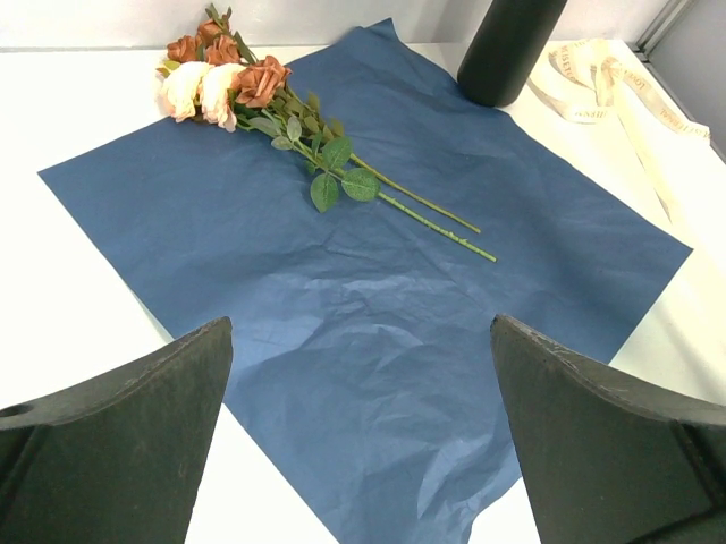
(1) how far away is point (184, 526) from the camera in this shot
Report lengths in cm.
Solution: 11.1 cm
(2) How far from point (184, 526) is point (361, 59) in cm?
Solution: 65.9 cm
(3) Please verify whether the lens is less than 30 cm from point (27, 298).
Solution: no
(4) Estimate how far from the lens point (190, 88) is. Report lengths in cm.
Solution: 49.9 cm
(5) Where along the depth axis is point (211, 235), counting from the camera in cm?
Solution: 46.5 cm
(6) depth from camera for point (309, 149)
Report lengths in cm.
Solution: 52.4 cm
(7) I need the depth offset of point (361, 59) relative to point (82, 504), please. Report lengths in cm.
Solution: 57.6 cm
